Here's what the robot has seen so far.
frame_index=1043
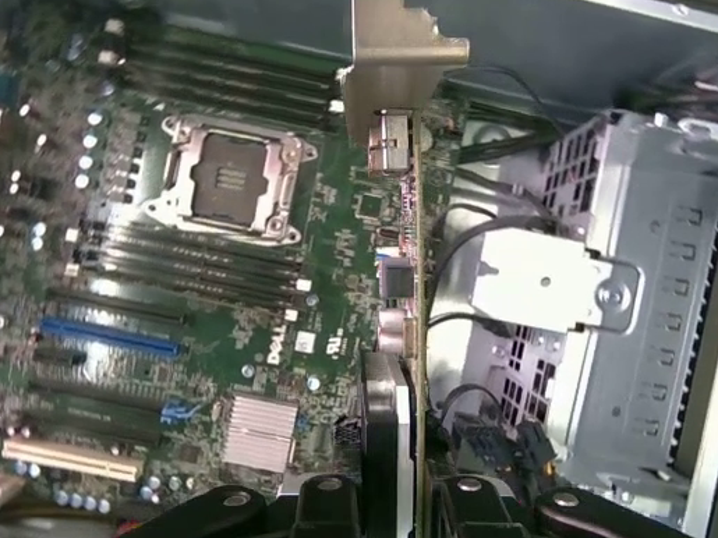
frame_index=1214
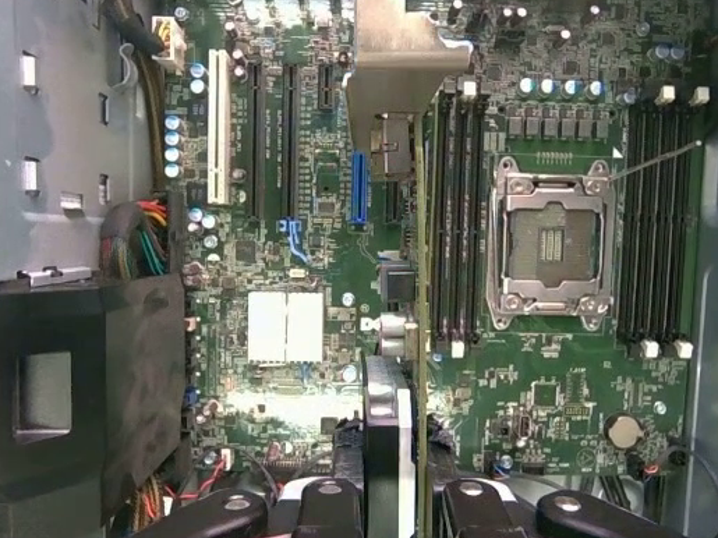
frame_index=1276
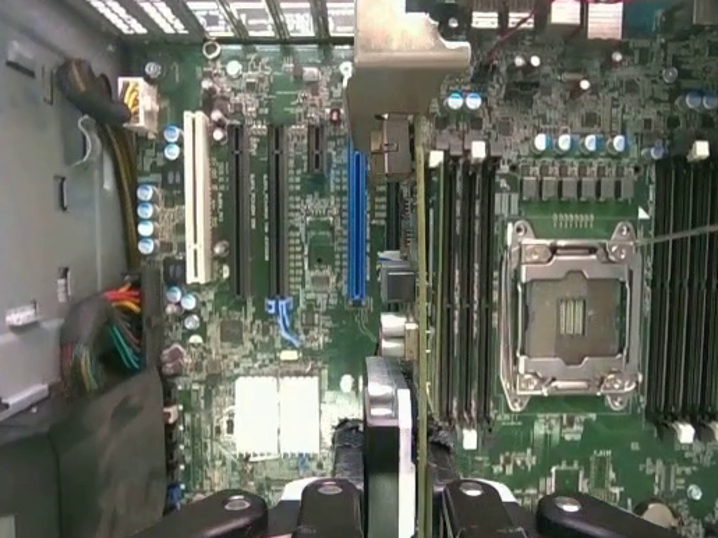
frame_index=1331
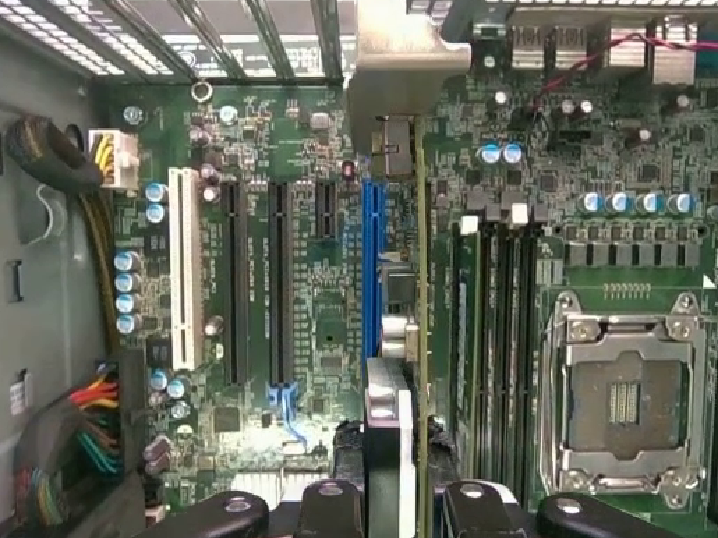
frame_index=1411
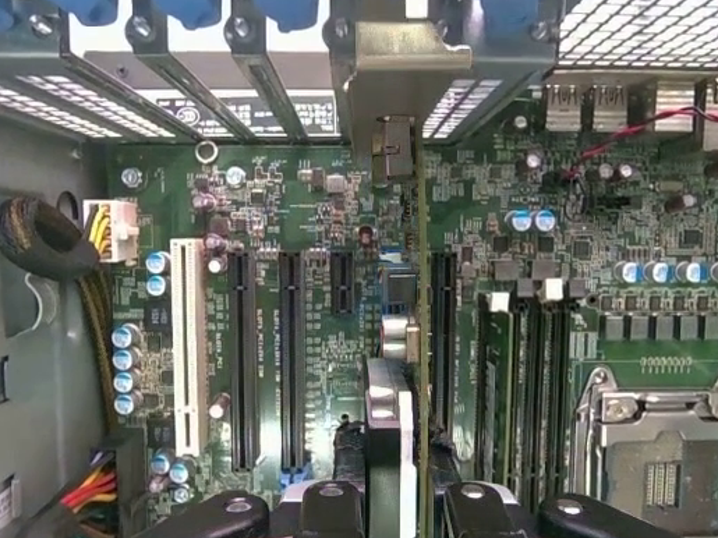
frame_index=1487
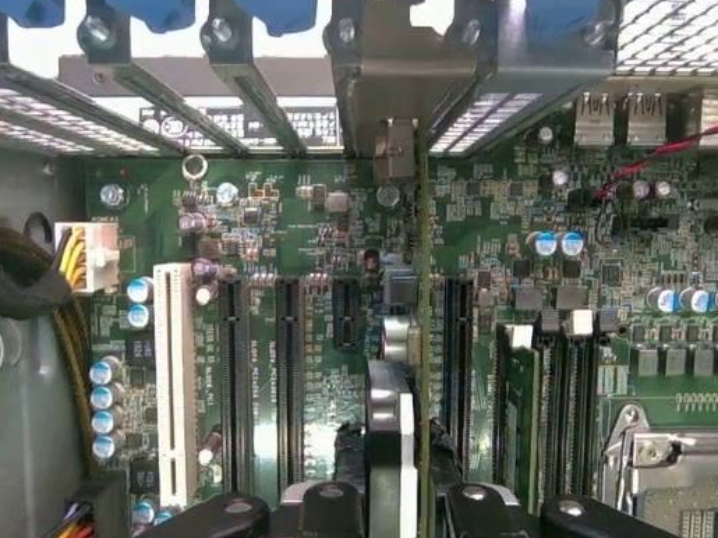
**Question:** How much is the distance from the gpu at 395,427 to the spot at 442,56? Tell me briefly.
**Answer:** I get 3.2 inches.

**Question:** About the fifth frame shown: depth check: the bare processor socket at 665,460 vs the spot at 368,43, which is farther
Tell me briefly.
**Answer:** The farther one is the bare processor socket at 665,460.

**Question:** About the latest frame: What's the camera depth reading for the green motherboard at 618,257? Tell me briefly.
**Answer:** 7.9 inches.

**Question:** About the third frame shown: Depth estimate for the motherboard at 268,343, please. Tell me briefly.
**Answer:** Roughly 11.6 inches.

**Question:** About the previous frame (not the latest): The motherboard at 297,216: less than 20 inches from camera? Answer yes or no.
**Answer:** yes

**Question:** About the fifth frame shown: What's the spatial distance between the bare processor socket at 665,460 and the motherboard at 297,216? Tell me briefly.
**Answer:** Approximately 7.3 inches.

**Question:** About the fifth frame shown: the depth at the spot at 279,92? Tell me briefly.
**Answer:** It's 5.8 inches away.

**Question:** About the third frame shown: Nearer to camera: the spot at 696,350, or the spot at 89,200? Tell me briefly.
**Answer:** Looks like the spot at 89,200.

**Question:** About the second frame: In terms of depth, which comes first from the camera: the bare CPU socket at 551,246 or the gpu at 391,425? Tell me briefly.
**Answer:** The gpu sits closer.

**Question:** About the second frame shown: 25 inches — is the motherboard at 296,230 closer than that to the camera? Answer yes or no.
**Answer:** yes

